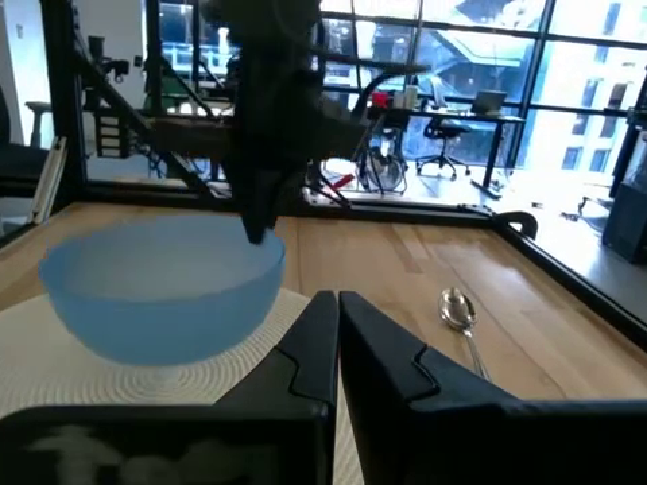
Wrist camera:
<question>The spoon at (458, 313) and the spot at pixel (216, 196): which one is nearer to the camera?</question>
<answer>The spoon at (458, 313).</answer>
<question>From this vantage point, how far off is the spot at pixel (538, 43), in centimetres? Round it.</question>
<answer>416 centimetres.</answer>
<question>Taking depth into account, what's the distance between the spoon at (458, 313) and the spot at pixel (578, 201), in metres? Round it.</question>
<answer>4.33 metres.</answer>
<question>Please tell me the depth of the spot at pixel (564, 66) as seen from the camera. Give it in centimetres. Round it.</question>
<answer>425 centimetres.</answer>
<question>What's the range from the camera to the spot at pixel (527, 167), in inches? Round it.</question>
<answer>182 inches.</answer>
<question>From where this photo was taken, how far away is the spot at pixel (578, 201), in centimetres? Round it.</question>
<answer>416 centimetres.</answer>
